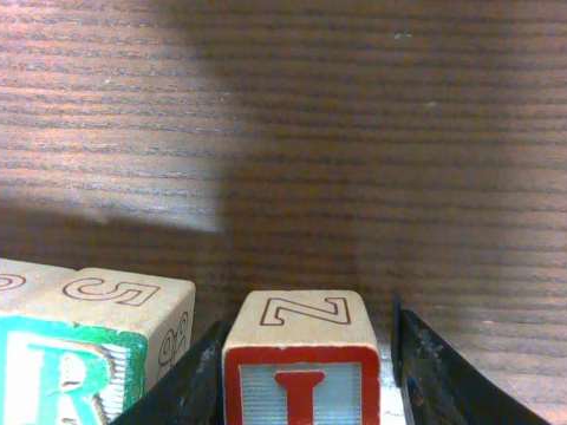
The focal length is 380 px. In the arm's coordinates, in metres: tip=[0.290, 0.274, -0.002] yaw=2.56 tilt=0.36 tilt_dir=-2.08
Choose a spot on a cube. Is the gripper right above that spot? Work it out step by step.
Cube: at (300, 350)
Going straight down, the gripper lands at: (305, 351)
Offset right in the picture ≈ 0.000 m
Offset up in the picture ≈ 0.009 m
Picture right, in the arm's axes = (cos(yaw), sin(yaw)) = (cos(2.56), sin(2.56)) = (-0.836, 0.549)
Picture up, in the arm's axes = (-sin(yaw), cos(yaw)) = (-0.549, -0.836)
Move = offset right × picture right + offset up × picture up = 0.000 × (-0.836, 0.549) + 0.009 × (-0.549, -0.836) = (-0.005, -0.008) m
New position = tip + move = (0.290, 0.274) + (-0.005, -0.008) = (0.285, 0.266) m
Length of the move = √((-0.005)² + (-0.008)²) = 0.009 m
Lined up (within 0.02 m)? 0.009 < 0.02, so yes
